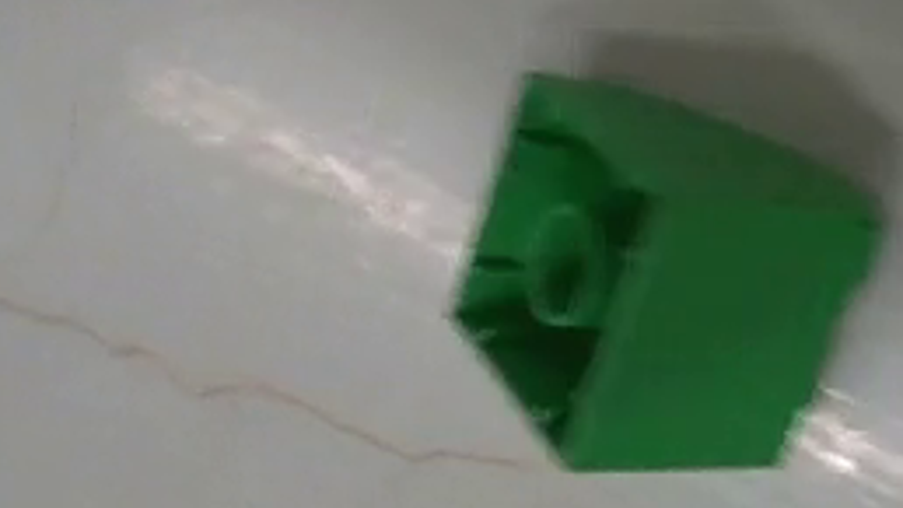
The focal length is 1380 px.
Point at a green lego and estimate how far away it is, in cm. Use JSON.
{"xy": [663, 275], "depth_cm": 13.1}
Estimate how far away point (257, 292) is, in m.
0.182
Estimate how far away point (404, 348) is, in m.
0.177
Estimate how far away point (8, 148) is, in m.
0.187
